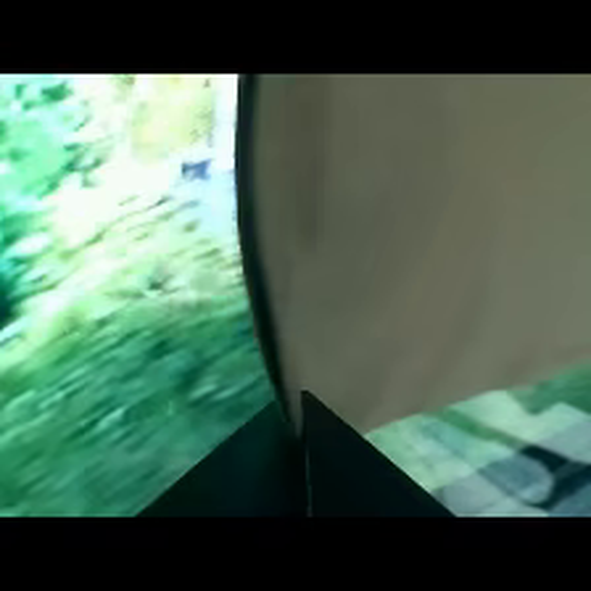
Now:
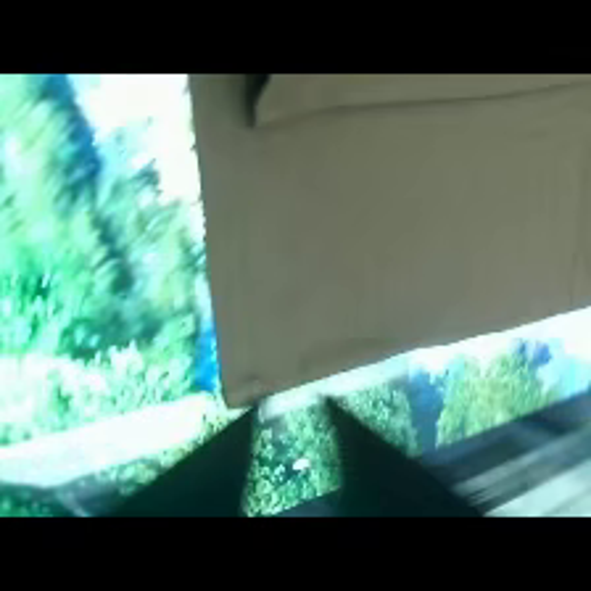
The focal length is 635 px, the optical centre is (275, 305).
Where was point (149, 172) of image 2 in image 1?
out of view
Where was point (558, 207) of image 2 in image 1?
out of view
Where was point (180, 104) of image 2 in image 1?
out of view
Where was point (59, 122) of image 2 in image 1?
out of view
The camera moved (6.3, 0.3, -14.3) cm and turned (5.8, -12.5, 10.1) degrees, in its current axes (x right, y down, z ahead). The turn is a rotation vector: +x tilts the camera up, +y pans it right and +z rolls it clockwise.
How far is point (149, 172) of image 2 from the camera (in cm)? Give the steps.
Same point in image 1: out of view, so can't triangulate
Estimated depth ≈ 28.6 cm
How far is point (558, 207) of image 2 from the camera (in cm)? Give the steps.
Same point in image 1: out of view, so can't triangulate
Estimated depth ≈ 43.3 cm
